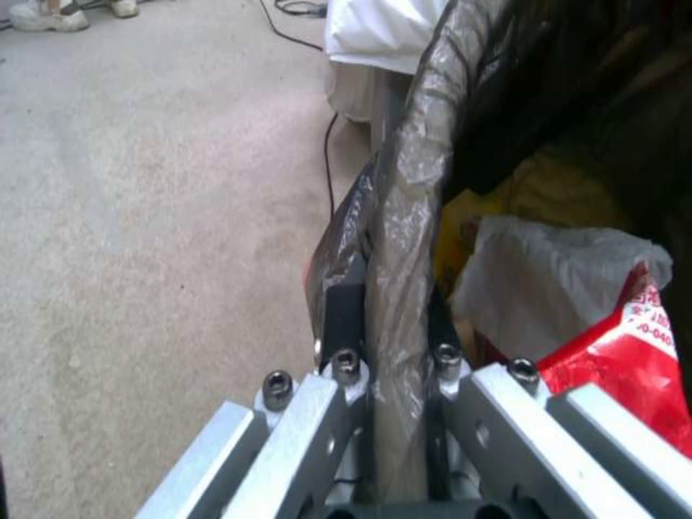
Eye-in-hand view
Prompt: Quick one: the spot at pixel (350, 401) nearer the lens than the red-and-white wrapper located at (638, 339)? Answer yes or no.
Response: yes

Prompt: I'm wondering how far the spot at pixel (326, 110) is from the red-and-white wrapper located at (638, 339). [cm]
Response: Best guess: 88 cm.

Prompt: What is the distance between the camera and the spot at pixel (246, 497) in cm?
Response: It's about 7 cm away.

